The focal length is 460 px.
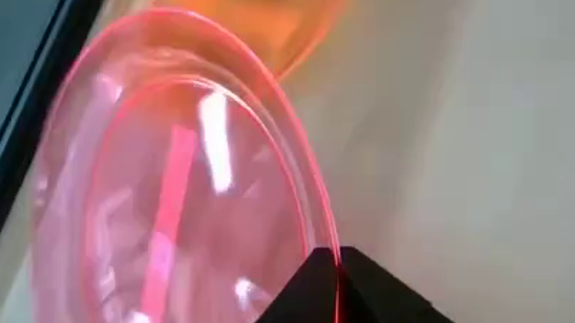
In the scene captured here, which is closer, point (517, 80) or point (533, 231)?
point (533, 231)

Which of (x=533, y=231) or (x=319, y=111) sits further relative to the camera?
(x=319, y=111)

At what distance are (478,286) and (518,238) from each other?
2.3cm

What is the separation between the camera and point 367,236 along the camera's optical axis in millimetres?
190

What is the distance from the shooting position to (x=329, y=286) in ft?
0.262

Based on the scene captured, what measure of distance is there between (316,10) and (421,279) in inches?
5.64

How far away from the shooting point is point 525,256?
0.534 ft

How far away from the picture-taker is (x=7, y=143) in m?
0.291

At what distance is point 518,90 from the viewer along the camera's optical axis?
184 mm

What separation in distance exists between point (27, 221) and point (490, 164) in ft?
0.857

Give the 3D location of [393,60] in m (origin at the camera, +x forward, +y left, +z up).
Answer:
(0.211, -0.048, 0.046)

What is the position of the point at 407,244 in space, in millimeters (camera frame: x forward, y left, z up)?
(182, -48, -33)

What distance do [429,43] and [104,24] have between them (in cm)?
21.4

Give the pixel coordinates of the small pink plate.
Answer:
(170,195)

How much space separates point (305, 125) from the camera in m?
0.220

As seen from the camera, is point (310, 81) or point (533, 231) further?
point (310, 81)

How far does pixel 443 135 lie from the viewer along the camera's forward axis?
0.190 metres

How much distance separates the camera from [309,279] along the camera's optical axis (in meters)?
0.084
